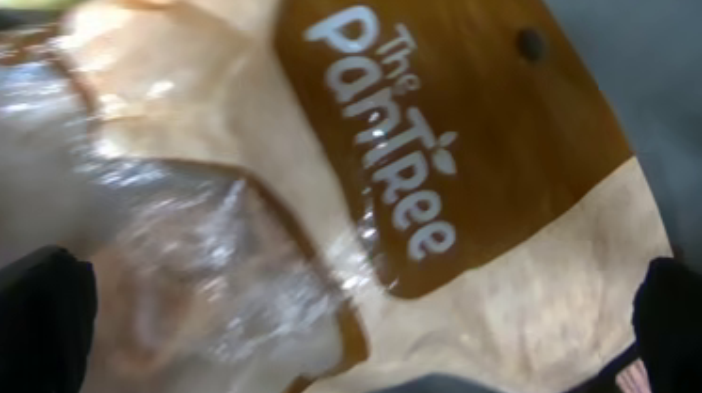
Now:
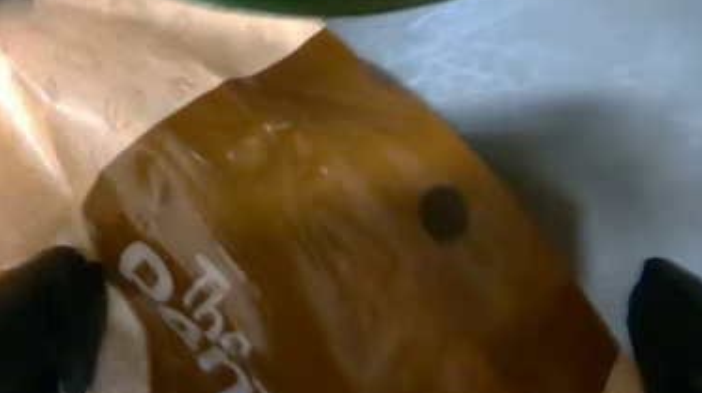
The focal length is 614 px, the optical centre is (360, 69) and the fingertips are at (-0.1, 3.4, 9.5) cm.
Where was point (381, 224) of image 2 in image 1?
[495, 40]
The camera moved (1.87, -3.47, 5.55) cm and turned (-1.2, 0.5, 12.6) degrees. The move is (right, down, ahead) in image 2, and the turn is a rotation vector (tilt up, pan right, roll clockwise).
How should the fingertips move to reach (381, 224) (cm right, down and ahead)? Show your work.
Same point in image 1: (495, 40)
Lens distortion: small
Without the rotation = (495, 40) rotated by (1.2, -0.5, -12.6) degrees = (479, -1)
Disparity in y = -1 - 224 = -225 px
Pixels from centre = -1 - 69 = -70 px
Depth = (focal length * move down - pixels from centre * move ahead) / disparity = (614 * (-3.47) - (-70) * 5.55) / (-225) = (-2130.58 - (-388.5)) / (-225) = -1742.08 / (-225) = 7.7 cm
Right of the camera = (x - centre x) * depth / focal length = (381 - 360) * 7.7 / 614 = 0.3 cm
Down from the camera = (y - centre y) * depth / focal length = (224 - 69) * 7.7 / 614 = 1.9 cm
Offset = (right, down, depth) - fingertips = (0.3, 1.9, 7.7) - (-0.1, 3.4, 9.5) = (0.4, -1.5, -1.8) cm
If I closed now, would that point be between the fingertips? no
